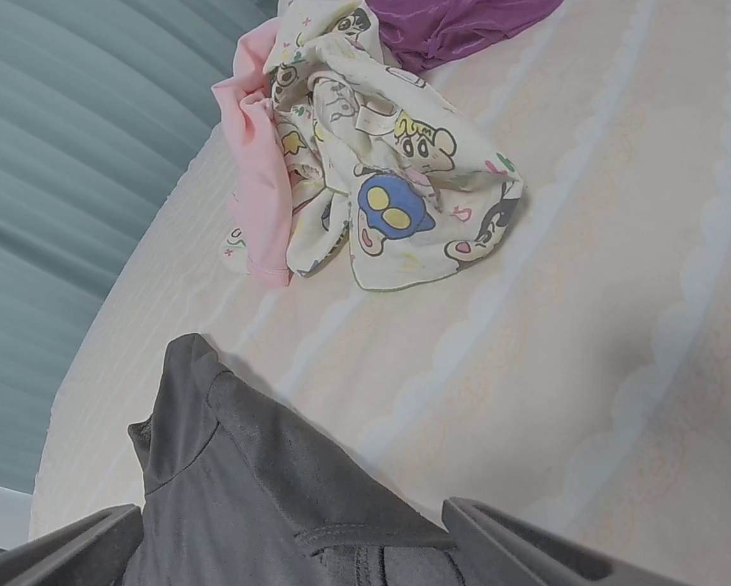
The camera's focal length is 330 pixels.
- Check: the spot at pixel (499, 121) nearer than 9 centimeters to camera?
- no
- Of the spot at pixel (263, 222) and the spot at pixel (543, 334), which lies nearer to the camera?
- the spot at pixel (543, 334)
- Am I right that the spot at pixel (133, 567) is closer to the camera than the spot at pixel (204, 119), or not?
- yes
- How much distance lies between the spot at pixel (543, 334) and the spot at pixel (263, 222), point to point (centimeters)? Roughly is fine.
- approx. 19 centimeters
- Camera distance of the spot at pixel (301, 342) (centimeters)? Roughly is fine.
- approx. 21 centimeters
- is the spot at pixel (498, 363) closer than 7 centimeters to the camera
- no
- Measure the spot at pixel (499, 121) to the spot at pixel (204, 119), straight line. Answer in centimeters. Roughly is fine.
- approx. 141 centimeters
